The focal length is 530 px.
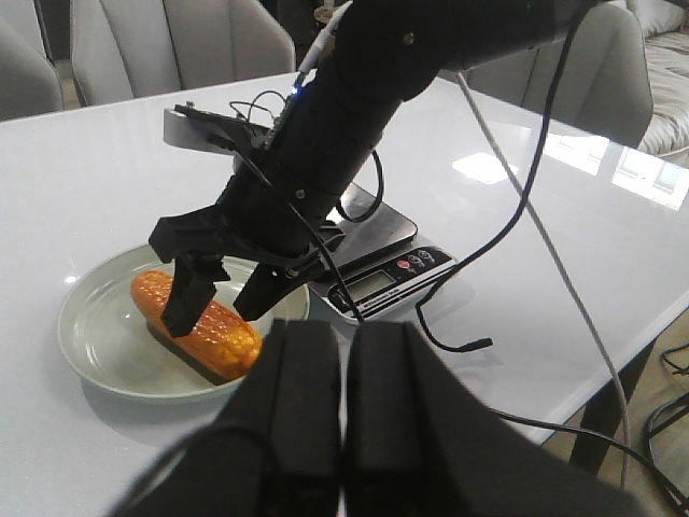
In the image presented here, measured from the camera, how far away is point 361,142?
311mm

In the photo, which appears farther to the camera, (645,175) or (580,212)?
(645,175)

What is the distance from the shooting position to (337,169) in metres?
0.319

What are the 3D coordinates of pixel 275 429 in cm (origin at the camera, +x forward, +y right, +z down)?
(7.8, -1.0, 2.9)

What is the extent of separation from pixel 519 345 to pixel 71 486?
14.07 inches

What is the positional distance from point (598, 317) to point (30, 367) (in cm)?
49.2

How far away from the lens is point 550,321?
0.497 m

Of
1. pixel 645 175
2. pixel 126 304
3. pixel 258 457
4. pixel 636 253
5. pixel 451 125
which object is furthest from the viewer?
pixel 451 125

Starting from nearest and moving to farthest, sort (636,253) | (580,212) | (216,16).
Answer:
(636,253)
(580,212)
(216,16)

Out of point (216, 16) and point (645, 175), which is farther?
point (216, 16)

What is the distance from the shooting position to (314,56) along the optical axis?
306mm

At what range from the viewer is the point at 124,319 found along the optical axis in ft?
1.463

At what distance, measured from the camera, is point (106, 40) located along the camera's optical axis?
1.071m

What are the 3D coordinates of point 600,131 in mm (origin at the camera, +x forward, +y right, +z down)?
(1101, 528, -212)

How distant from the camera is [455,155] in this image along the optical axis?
0.790 meters

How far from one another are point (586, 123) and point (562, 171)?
0.433 meters

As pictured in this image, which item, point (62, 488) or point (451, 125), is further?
point (451, 125)

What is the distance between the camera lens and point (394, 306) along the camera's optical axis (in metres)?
0.467

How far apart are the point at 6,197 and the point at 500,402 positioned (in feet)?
1.913

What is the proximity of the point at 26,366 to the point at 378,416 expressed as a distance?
1.372ft

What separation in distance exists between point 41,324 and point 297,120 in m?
0.303

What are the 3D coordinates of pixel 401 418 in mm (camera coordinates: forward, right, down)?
(82, 9, 29)

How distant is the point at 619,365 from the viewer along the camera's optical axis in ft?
1.504
